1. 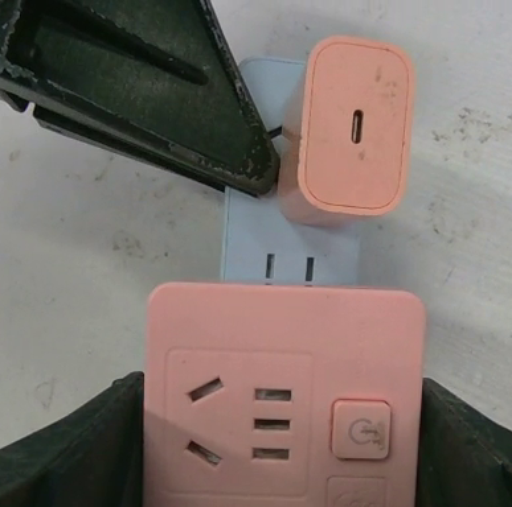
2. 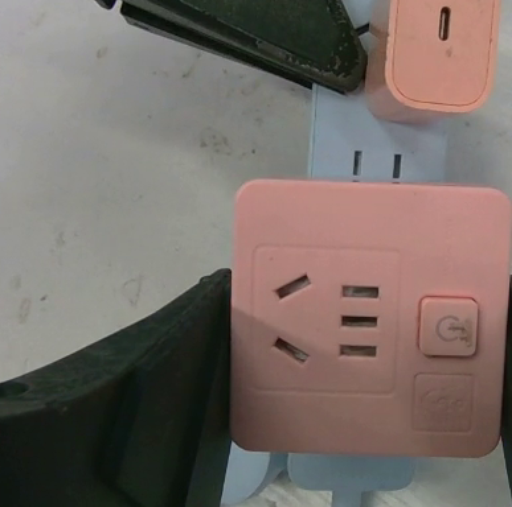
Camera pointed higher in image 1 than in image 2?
Yes
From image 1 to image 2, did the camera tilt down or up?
Down
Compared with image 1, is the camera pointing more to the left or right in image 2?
Left
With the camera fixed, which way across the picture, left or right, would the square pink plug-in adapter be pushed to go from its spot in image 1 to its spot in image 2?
Right
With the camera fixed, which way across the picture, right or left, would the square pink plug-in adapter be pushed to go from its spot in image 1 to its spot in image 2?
Right
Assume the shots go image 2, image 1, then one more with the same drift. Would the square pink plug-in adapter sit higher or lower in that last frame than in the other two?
Lower
